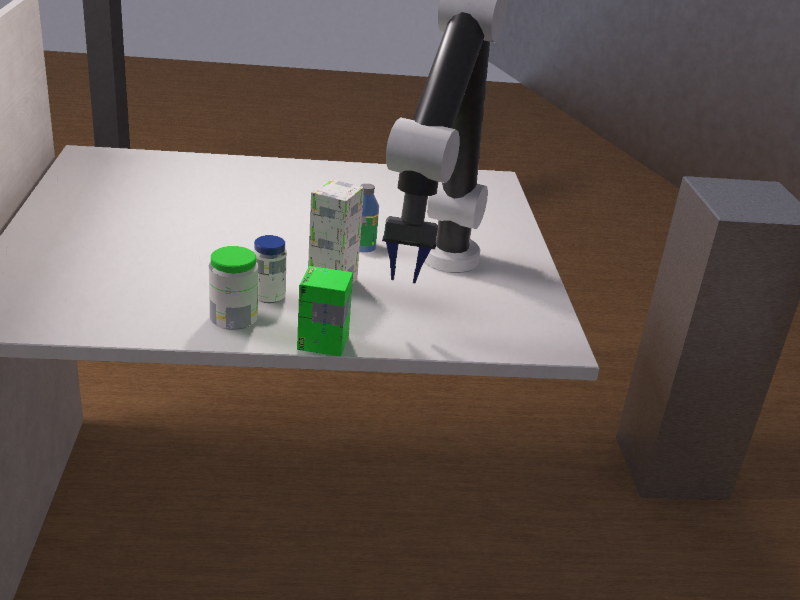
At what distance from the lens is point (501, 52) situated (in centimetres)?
651.3

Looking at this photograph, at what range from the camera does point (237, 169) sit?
2.28 metres

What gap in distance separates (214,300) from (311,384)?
1443 mm

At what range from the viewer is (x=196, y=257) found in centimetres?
186.5

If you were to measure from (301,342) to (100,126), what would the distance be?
2.24 meters

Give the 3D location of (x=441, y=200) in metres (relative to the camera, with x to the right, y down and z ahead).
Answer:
(0.084, -0.200, 1.848)

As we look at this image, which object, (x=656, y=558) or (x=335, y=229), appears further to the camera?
(x=656, y=558)

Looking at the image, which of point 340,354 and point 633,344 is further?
point 633,344

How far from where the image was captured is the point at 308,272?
1576 mm

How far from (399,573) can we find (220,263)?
1127 millimetres

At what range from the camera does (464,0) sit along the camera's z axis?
1597 mm

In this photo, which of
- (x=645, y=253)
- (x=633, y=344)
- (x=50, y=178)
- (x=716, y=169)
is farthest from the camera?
(x=716, y=169)

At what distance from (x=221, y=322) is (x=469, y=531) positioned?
3.838 ft

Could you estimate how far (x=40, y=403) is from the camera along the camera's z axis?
2.32 metres

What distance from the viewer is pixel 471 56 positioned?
5.214ft

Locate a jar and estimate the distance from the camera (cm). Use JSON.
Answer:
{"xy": [233, 287], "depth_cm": 159.1}

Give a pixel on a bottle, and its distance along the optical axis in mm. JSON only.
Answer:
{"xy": [369, 219], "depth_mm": 1911}

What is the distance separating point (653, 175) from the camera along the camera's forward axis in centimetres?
497.9

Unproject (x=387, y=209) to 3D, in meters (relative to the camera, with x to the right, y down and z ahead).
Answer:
(-0.029, -0.212, 2.150)
